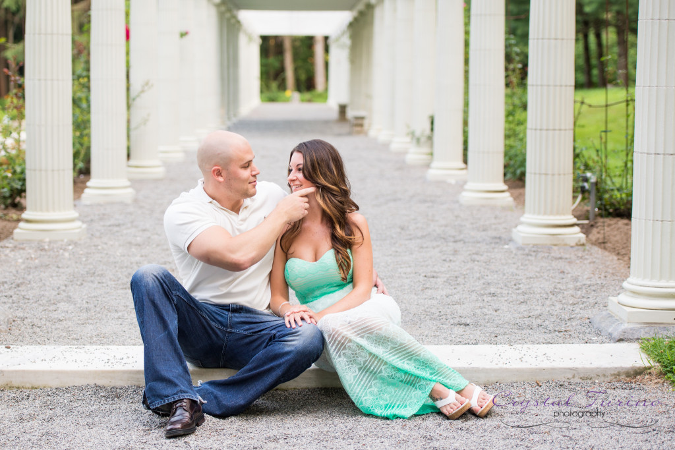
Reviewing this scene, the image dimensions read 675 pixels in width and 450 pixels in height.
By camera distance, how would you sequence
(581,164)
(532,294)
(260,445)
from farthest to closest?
1. (581,164)
2. (532,294)
3. (260,445)

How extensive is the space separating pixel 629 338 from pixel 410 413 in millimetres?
2099

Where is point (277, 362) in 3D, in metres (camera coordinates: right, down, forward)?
(-0.31, 0.71, 4.36)

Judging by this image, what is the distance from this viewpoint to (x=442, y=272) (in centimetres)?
830

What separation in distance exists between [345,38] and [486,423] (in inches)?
1519

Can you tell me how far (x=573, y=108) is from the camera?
9336 millimetres

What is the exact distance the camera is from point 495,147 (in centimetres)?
1262

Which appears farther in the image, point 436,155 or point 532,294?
point 436,155

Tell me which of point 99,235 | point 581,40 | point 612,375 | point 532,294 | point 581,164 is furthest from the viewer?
point 581,40

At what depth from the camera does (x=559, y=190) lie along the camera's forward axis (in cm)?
951

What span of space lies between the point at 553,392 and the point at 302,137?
20934mm

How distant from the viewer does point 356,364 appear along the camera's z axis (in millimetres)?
4434

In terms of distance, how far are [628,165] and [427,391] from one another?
28.9 ft

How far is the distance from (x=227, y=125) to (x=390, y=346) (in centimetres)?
2611

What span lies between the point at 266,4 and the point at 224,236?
2861 cm

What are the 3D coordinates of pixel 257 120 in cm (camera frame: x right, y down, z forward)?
(-323, -420, 3419)

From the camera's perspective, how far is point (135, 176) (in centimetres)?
1537

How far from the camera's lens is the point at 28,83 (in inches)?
373

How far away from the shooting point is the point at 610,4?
31766 millimetres

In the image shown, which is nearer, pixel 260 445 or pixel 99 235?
pixel 260 445

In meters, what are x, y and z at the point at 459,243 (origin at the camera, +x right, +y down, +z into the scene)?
(1.42, 0.21, 9.84)

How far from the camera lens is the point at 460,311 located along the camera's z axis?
265 inches

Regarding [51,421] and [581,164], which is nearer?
[51,421]
